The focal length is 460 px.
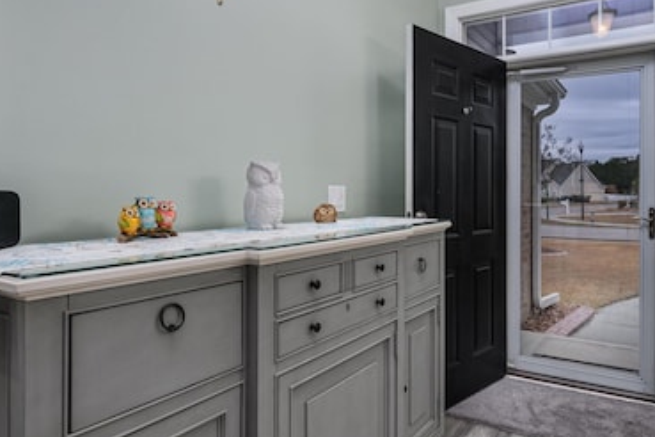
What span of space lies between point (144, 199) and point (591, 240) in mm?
2628

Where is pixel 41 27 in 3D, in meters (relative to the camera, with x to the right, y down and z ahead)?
(-0.73, -0.51, 1.36)

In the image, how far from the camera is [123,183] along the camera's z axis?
1.54 meters

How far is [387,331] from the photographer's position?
5.50 feet

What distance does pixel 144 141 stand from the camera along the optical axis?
159 centimetres

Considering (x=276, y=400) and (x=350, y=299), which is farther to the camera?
(x=350, y=299)

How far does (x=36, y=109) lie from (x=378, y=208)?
5.58ft

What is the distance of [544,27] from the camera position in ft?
9.13

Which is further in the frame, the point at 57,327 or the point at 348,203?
the point at 348,203

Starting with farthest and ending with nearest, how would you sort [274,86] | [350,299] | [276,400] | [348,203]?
[348,203] > [274,86] > [350,299] > [276,400]

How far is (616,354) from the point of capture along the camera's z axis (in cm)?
275

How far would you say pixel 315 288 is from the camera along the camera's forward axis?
1370mm

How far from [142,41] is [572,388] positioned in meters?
2.94

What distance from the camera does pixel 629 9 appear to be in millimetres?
2445

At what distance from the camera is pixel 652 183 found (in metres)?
2.49

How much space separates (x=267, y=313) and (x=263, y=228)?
1.42 ft

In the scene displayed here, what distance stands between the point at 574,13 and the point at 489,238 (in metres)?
1.56

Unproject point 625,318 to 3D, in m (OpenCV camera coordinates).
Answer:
(1.93, 0.65, 2.72)

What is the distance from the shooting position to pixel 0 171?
1.32 meters

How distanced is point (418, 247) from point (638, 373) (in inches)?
76.2

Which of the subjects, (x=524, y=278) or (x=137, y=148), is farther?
(x=524, y=278)

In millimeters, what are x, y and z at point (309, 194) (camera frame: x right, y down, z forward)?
(-58, -117, 2202)

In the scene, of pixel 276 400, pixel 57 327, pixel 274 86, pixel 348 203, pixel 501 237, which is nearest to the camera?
pixel 57 327
